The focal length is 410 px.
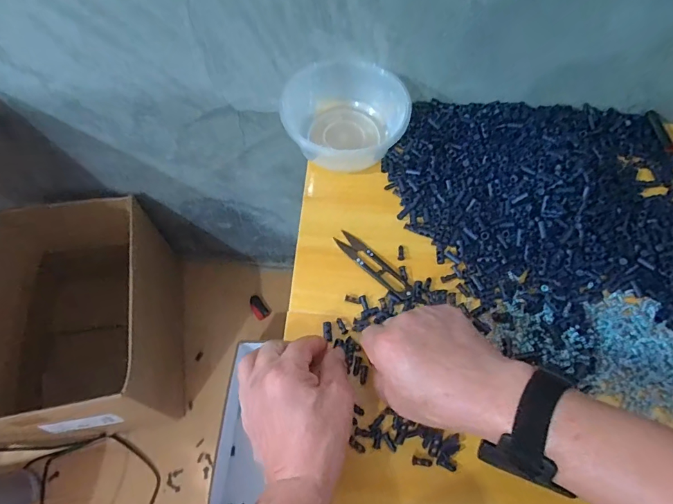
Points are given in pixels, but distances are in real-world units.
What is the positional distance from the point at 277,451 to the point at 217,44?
44.4cm

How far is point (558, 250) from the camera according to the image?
426 millimetres

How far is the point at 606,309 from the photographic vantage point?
16.29 inches

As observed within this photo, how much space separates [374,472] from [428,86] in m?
0.435

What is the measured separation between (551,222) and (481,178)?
91 millimetres

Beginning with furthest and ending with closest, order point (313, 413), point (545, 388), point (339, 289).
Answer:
point (339, 289), point (313, 413), point (545, 388)

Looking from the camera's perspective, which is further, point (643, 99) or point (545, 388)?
point (643, 99)

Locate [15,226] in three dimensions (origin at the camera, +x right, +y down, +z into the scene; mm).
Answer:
(-605, -48, 782)

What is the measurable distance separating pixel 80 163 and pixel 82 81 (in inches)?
8.08

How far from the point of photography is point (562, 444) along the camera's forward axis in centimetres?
25.3

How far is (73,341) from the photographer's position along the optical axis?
34.43 inches

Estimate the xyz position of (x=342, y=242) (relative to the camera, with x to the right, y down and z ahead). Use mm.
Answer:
(6, -10, 447)

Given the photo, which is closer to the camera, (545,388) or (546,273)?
(545,388)

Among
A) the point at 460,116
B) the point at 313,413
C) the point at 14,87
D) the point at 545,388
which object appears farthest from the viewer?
the point at 14,87

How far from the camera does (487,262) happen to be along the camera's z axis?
1.415 feet

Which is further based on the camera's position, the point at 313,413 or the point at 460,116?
the point at 460,116

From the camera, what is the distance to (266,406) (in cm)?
31.2

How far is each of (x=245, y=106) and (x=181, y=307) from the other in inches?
20.33

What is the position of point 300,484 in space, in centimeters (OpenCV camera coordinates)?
(-2.4, 15.5, 27.7)

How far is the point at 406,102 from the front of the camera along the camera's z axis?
46.7cm

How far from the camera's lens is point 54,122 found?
25.18 inches

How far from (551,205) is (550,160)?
0.054 meters

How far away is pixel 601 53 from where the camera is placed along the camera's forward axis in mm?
466
